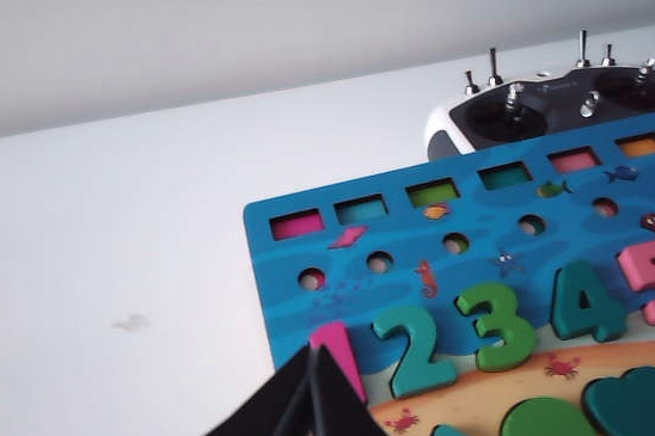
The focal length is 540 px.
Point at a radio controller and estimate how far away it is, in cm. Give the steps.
Location: (559, 106)
Edge pixels: (433, 111), (653, 64)
Apparent size = √((653 − 433)² + (111 − 64)²) = 225 px
Real size ≈ 16.0 cm
Distance from the camera = focal length × real size ÷ apparent size = 540 × 16.0 ÷ 225 = 38.4 cm
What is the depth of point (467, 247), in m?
0.282
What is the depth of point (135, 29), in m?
0.501
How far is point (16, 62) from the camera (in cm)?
49.2
